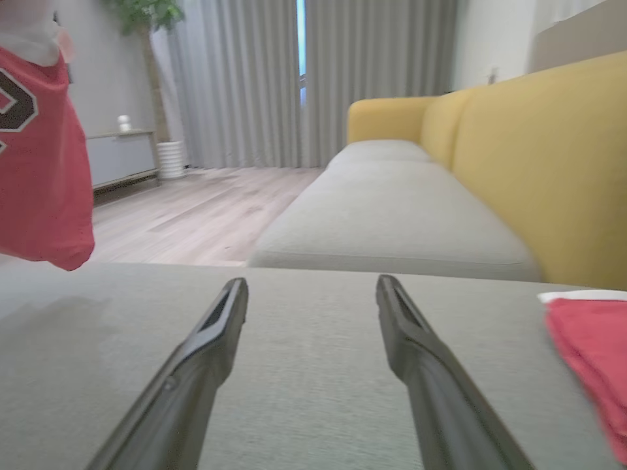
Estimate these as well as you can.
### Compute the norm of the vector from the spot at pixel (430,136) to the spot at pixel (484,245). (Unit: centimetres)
165.9 cm

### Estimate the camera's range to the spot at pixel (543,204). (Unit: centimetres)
63.2 cm

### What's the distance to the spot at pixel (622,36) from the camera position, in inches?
35.6 in

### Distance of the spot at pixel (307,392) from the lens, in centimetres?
23.7 cm

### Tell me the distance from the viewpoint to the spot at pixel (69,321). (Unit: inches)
13.4 in

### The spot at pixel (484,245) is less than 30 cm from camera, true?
no

